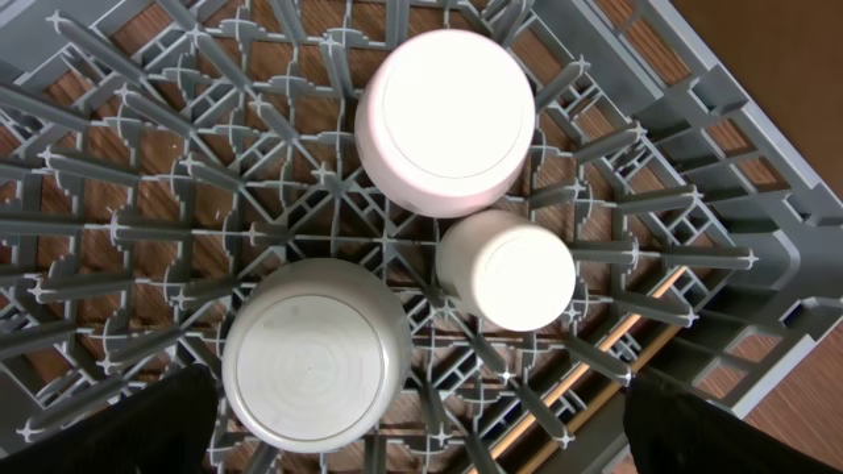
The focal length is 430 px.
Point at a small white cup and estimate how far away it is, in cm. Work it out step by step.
Pixel: (505, 262)
Opposite edges: (484, 318), (527, 220)
Apparent size = √((527 − 484)² + (318 − 220)²) = 107 px
Physical size ≈ 5.6 cm
Depth = focal length × physical size ÷ apparent size = 430 × 5.6 ÷ 107 = 22.5 cm
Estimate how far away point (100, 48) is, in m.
0.26
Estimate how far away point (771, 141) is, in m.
0.25
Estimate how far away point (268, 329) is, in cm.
23.4
